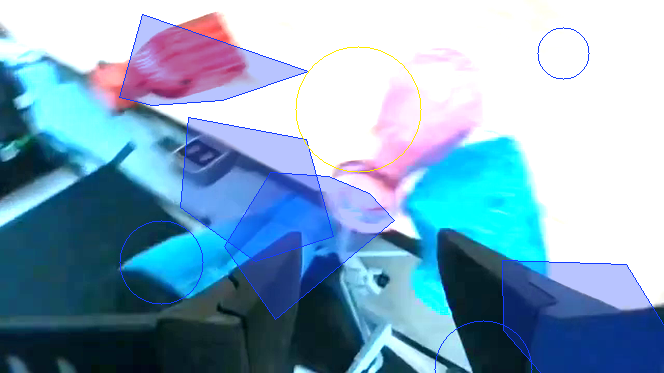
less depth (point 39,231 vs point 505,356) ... point 505,356
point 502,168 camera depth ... 185 mm
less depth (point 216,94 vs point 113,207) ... point 216,94
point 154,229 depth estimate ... 2205 mm
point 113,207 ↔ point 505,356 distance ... 2561 mm
